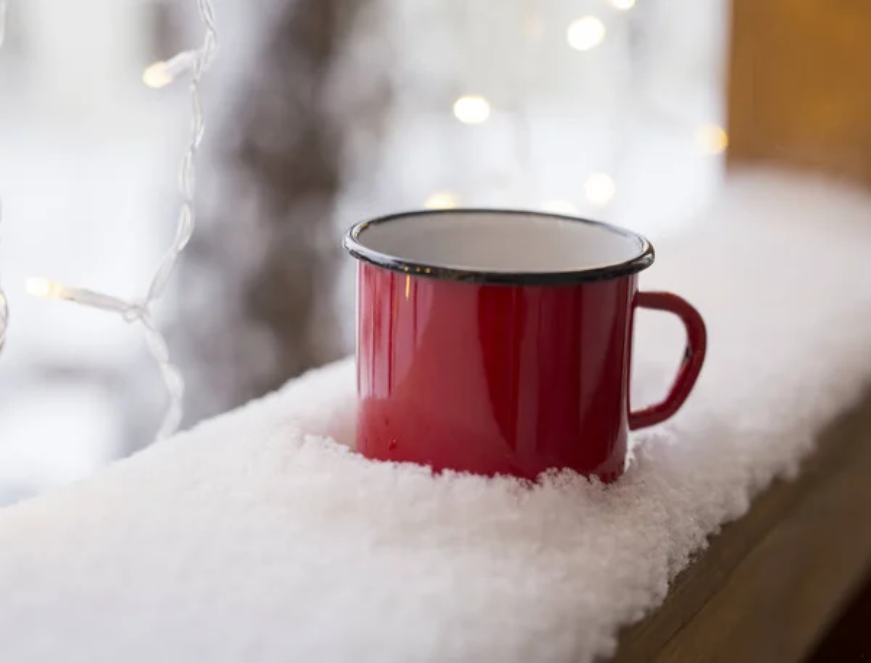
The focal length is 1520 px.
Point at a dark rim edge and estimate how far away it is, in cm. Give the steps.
Location: (497, 274)
Endpoints: (343, 243), (651, 263)
Span in the image = √((651 - 343)² + (263 - 243)²) = 309 px
True span ≈ 8.5 cm
Depth = focal length · true span / span in the image = 1520 · 8.5 / 309 = 41.8 cm
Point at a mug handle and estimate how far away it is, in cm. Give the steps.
Location: (685, 361)
Endpoints: (664, 419), (681, 298)
Span in the image = √((681 - 664)² + (419 - 298)²) = 122 px
True span ≈ 3.8 cm
Depth = focal length · true span / span in the image = 1520 · 3.8 / 122 = 47.3 cm
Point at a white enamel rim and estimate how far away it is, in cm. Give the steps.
Location: (500, 247)
Endpoints: (343, 241), (653, 256)
Span in the image = √((653 - 343)² + (256 - 241)²) = 310 px
True span ≈ 9.8 cm
Depth = focal length · true span / span in the image = 1520 · 9.8 / 310 = 48.1 cm
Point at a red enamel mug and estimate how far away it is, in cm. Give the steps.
Location: (504, 340)
Endpoints: (359, 322), (698, 366)
Span in the image = √((698 - 359)² + (366 - 322)²) = 342 px
True span ≈ 9.6 cm
Depth = focal length · true span / span in the image = 1520 · 9.6 / 342 = 42.7 cm
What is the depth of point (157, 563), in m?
0.392
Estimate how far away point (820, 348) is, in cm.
57.9
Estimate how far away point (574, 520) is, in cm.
42.0
